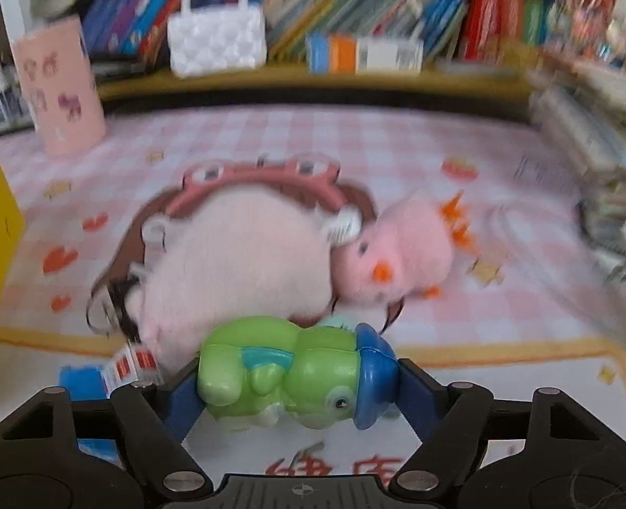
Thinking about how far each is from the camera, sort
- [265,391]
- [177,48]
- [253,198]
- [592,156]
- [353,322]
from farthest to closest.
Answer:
[177,48]
[592,156]
[353,322]
[253,198]
[265,391]

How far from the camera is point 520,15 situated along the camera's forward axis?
1.569 ft

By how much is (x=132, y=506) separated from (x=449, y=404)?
0.246 feet

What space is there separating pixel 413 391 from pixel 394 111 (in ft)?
1.426

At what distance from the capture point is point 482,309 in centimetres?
23.4

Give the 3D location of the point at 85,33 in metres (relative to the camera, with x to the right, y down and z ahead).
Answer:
(-0.350, -0.352, 0.479)

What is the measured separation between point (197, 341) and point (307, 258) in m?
0.064

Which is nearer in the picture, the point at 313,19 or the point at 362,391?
the point at 362,391

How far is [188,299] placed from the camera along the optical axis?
0.165 meters

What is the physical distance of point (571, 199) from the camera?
332 mm

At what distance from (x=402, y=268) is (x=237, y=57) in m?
0.385

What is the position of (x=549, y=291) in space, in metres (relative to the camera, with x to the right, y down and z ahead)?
(0.167, 0.024, 0.245)

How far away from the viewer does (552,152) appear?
408 millimetres

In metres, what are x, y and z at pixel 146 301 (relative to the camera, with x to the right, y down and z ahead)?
(-0.075, 0.021, 0.169)

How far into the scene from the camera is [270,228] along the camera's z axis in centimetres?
18.6

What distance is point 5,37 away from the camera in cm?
62.2

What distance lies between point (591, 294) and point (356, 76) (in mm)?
367

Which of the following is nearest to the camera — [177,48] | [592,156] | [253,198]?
[253,198]

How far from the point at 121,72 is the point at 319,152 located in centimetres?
34.1

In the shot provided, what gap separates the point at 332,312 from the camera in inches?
9.10

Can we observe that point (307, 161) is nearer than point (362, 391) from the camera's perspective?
No

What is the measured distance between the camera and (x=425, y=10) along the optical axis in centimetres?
45.4

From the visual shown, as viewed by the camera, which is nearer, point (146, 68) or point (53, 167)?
point (53, 167)
